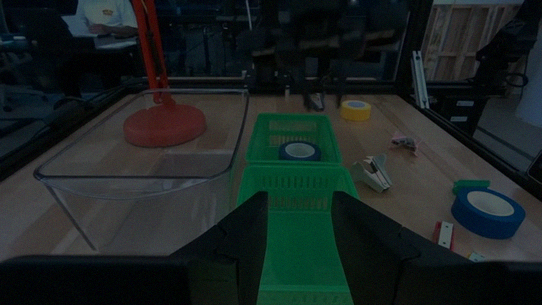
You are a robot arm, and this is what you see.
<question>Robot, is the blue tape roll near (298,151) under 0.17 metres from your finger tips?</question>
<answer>Nope.</answer>
